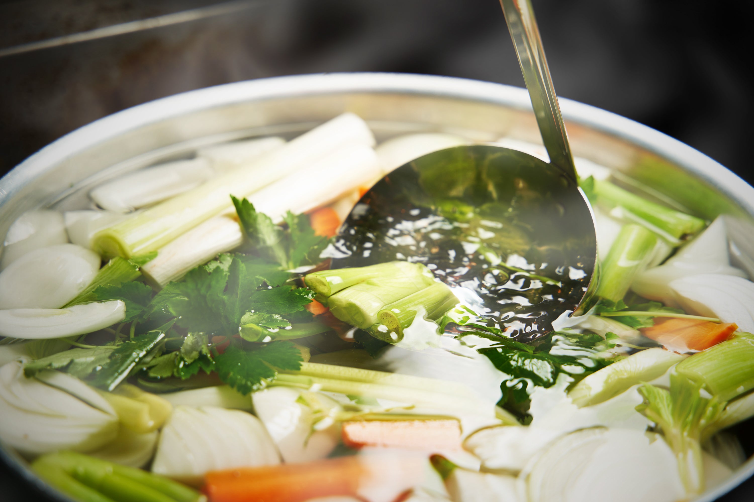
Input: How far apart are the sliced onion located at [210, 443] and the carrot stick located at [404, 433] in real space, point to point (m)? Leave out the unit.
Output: 0.068
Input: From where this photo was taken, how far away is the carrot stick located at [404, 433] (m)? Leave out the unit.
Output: 0.232
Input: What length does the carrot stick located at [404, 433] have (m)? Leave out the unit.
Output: 0.042
